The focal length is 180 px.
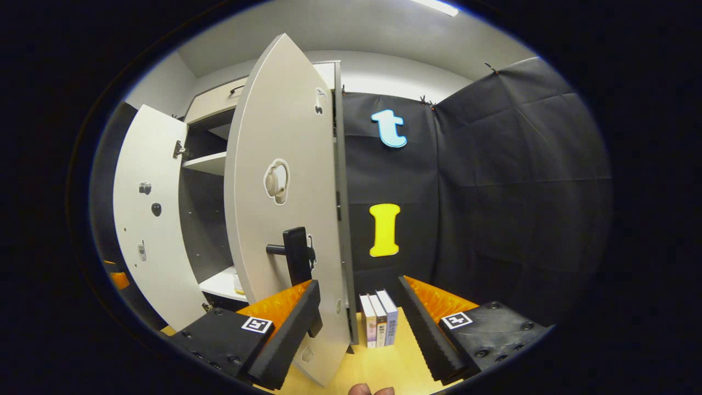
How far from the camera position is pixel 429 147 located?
1.036 m

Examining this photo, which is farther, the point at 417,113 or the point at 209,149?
the point at 417,113

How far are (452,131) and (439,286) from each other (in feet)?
3.739

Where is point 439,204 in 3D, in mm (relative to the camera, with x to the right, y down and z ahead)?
(559, 23, 1027)

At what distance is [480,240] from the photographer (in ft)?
2.313

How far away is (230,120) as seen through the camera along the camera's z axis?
16.20 inches

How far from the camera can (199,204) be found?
0.451 metres

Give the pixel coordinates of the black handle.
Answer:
[296,252]

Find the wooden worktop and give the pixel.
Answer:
(378,367)

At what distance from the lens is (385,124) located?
964mm

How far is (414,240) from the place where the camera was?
3.238ft

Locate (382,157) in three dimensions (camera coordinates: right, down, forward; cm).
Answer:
(17.5, -28.8, 96.5)

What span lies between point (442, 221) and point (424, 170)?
383mm

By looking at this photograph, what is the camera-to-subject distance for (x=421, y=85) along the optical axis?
1.089 metres

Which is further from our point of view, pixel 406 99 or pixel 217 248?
pixel 406 99

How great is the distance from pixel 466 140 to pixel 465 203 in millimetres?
407

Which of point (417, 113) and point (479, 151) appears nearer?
point (479, 151)

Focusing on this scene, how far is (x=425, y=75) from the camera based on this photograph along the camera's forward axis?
3.621 ft

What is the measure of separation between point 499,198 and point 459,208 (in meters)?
0.281
